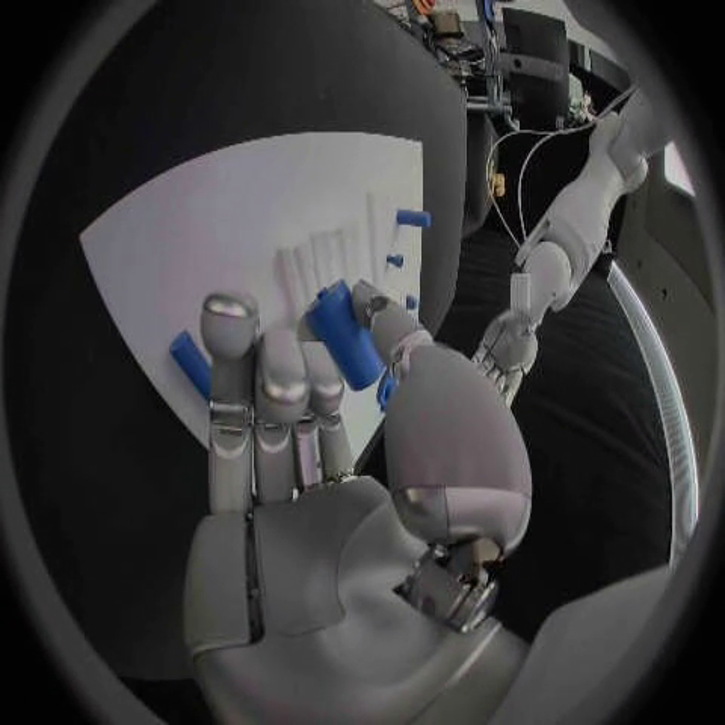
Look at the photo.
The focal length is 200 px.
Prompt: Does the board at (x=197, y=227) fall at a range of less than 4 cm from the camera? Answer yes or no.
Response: No

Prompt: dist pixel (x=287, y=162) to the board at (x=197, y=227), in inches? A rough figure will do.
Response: In the real scene, pixel (x=287, y=162) and the board at (x=197, y=227) are separated by 3 in, point to point.

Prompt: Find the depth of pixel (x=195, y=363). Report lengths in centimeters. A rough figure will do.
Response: In camera coordinates, pixel (x=195, y=363) has a depth of 9 cm.

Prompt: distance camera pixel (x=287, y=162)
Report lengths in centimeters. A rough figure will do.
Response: Relative to the camera, pixel (x=287, y=162) sits at a depth of 11 cm.

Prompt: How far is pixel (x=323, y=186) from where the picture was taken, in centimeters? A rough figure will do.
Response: Seen from the camera, pixel (x=323, y=186) lies at a depth of 15 cm.

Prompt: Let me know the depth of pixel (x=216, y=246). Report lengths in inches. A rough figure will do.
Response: From where the picture was taken, pixel (x=216, y=246) is about 4 in away.

